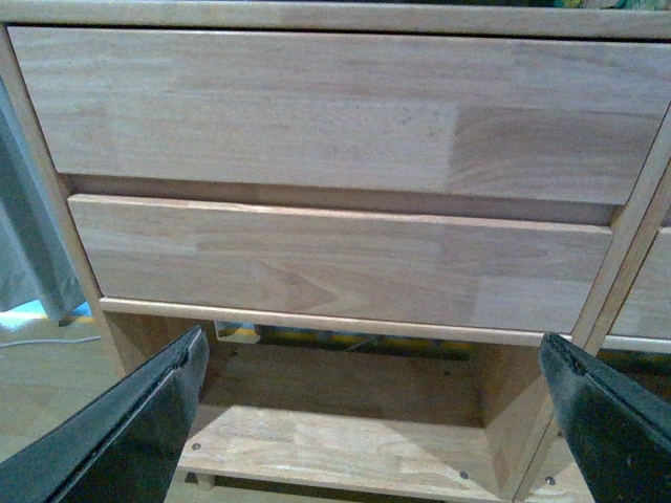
[INFO] camera-to-bare bottom board @ 336,444 distance: 28.1in
[INFO] range to pixel 293,183: 15.5in
[INFO] pixel 600,368 depth from viewpoint: 3.3in
[INFO] pixel 488,29 depth (from camera): 12.2in
[INFO] closer to camera (pixel 312,462 vs pixel 432,260): pixel 432,260
